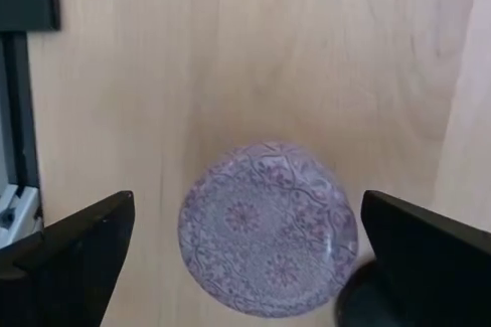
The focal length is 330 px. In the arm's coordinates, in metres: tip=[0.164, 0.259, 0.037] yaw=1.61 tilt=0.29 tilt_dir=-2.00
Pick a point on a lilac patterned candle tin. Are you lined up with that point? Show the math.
Lilac patterned candle tin: pixel (268, 224)
Going straight down, the gripper lands at: (246, 202)
Offset right in the image: about 0.008 m
Offset up in the image: about -0.007 m
Image right, in the arm's axes = (cos(yaw), sin(yaw)) = (cos(1.61), sin(1.61)) = (-0.039, 0.999)
Image up, in the arm's axes = (-sin(yaw), cos(yaw)) = (-0.999, -0.039)
Move = offset right * image right + offset up * image up = 0.008 * (-0.039, 0.999) + (-0.007) * (-0.999, -0.039) = (0.007, 0.008) m
Goal = tip + move = (0.164, 0.259) + (0.007, 0.008) = (0.171, 0.267) m
Length of the move = sqrt(0.007^2 + 0.008^2) = 0.011 m
Lined up (within 0.02 m)? 0.011 < 0.02, so yes
